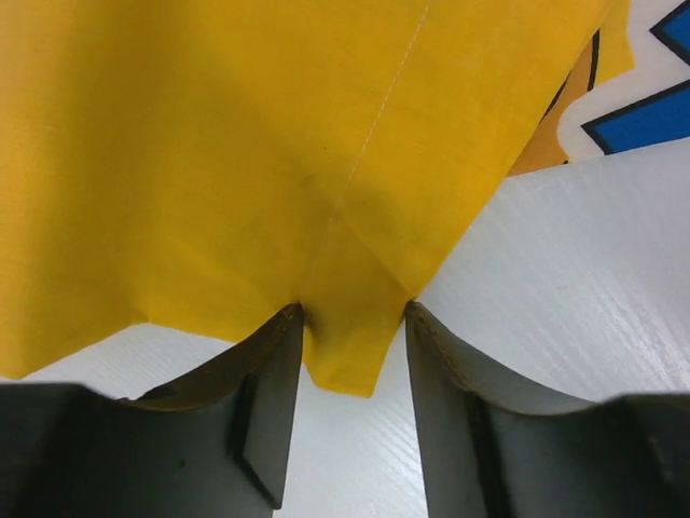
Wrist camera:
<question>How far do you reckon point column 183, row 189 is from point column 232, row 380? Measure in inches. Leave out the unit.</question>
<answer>2.8</answer>
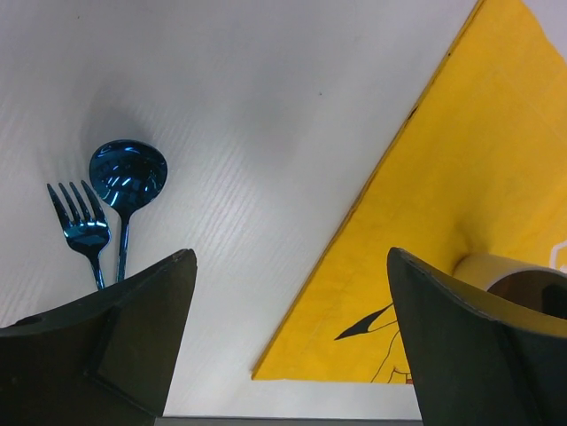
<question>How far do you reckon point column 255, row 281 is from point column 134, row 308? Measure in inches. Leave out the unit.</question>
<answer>7.4</answer>
